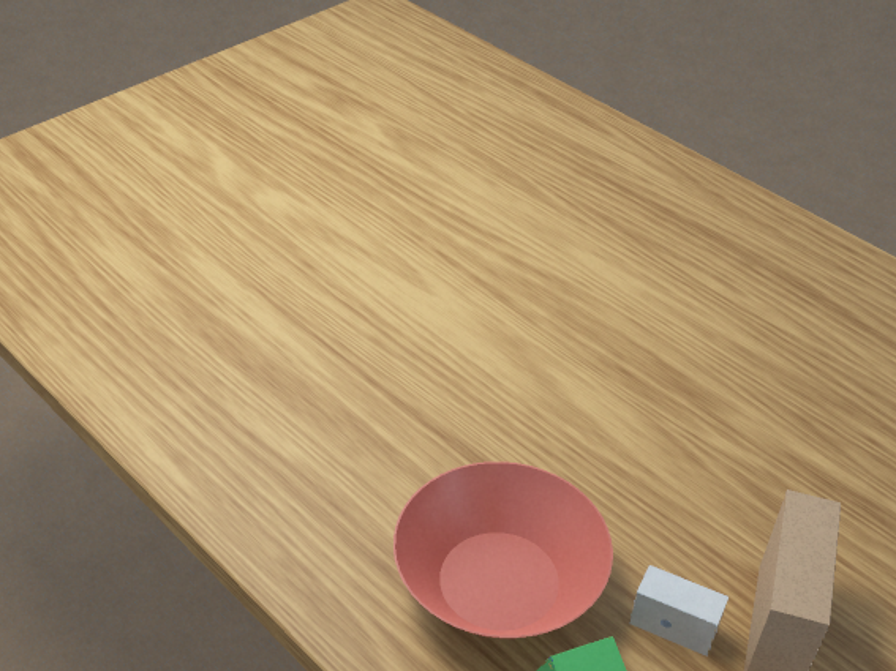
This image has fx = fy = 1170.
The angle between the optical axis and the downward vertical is 48 deg.
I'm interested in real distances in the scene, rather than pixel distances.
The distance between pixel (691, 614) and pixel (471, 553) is 184 mm.
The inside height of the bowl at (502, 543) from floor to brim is 47 mm.
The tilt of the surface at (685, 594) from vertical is 90 deg.
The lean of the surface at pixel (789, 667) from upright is 0 deg.
